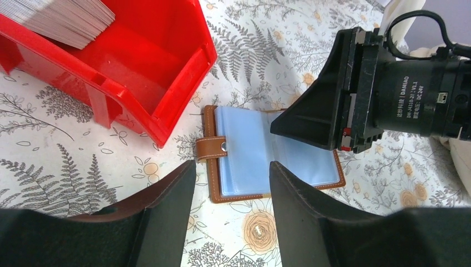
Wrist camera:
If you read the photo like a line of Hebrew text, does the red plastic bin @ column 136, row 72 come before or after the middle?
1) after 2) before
1

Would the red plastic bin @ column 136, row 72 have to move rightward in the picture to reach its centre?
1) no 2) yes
2

